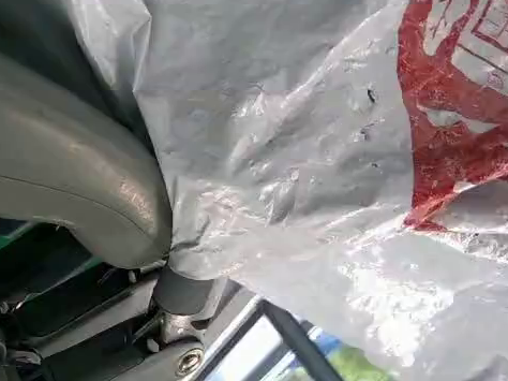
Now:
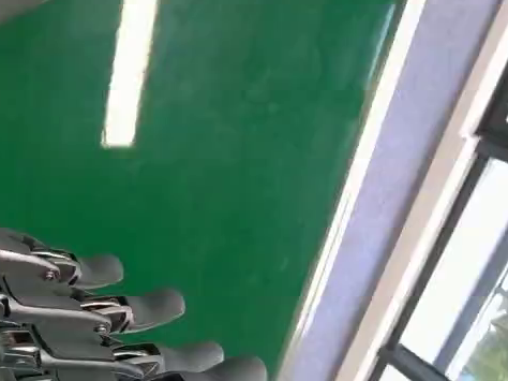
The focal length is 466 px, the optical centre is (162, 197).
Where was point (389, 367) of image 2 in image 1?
[262, 316]
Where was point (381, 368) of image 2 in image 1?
[254, 315]
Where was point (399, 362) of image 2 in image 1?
[271, 313]
